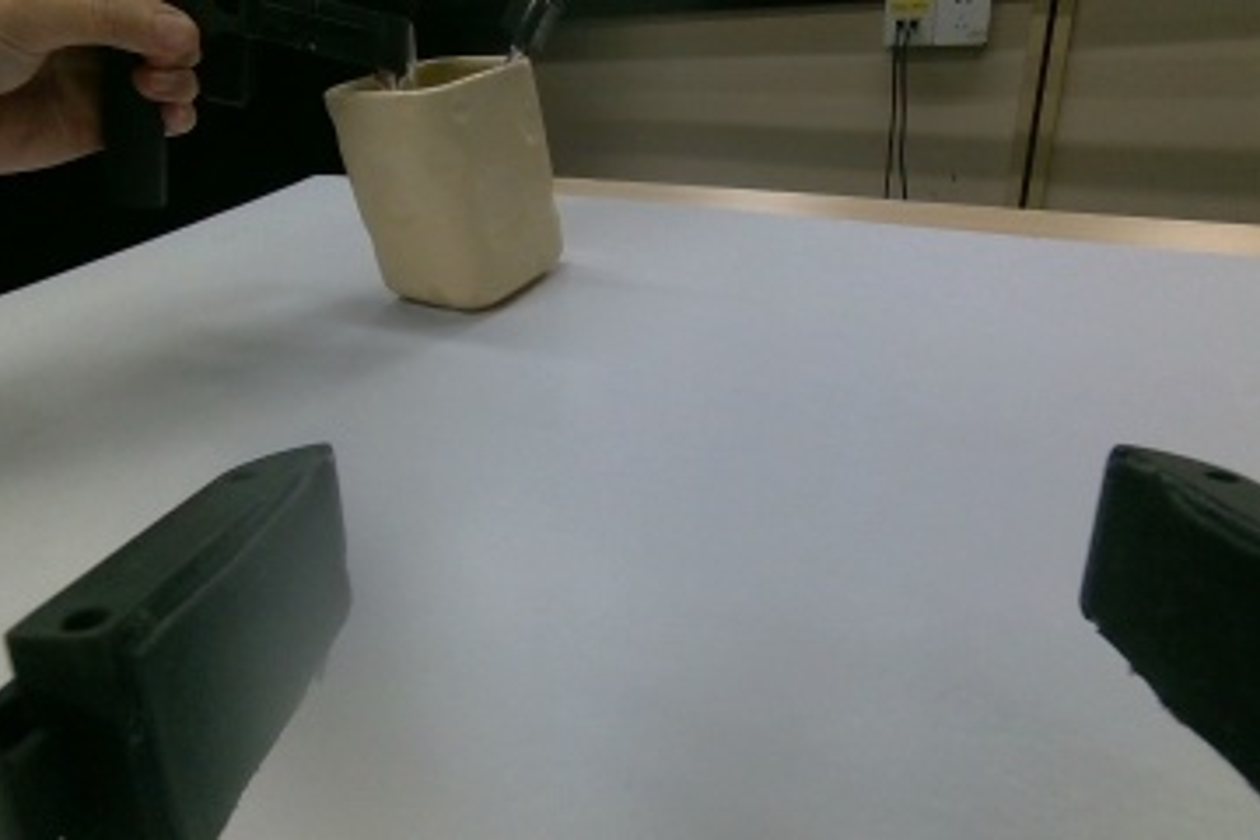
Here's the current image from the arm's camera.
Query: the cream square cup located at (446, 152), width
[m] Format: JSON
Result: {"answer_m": 0.095}
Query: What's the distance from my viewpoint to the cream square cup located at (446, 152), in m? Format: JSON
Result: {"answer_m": 0.341}
